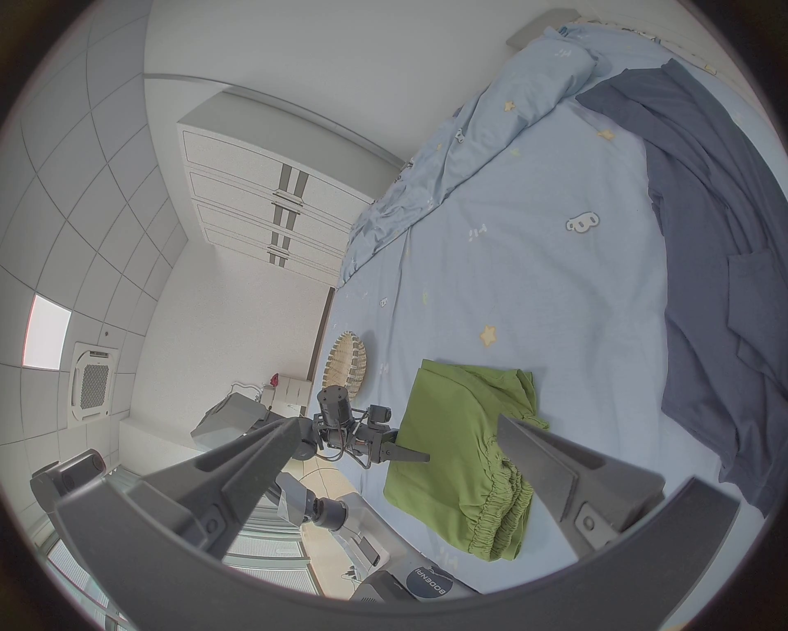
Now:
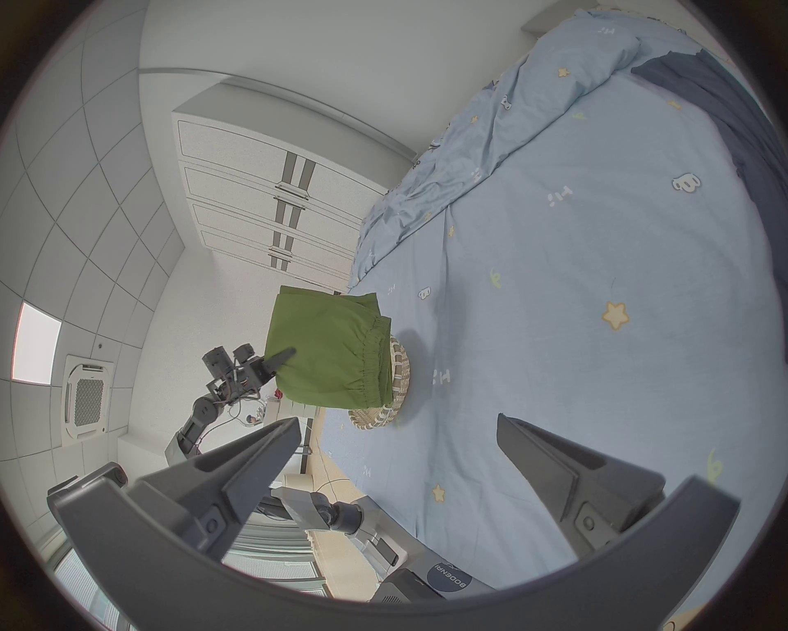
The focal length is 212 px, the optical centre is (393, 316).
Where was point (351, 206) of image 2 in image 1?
[342, 212]
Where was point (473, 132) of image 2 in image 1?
[433, 162]
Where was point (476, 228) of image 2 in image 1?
[422, 252]
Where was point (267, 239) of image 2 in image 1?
[266, 238]
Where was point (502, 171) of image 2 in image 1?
[448, 202]
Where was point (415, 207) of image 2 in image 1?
[386, 225]
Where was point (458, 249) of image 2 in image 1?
[408, 268]
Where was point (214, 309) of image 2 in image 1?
[215, 300]
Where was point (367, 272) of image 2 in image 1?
[351, 276]
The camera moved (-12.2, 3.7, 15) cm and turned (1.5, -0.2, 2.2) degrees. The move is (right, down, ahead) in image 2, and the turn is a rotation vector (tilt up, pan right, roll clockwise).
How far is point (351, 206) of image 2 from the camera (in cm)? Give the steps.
Same point in image 1: (342, 212)
Lens distortion: too large to triangulate
Estimated depth ≈ 135.1 cm
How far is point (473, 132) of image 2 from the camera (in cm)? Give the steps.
Same point in image 1: (433, 162)
Lens distortion: too large to triangulate
Estimated depth ≈ 49.4 cm
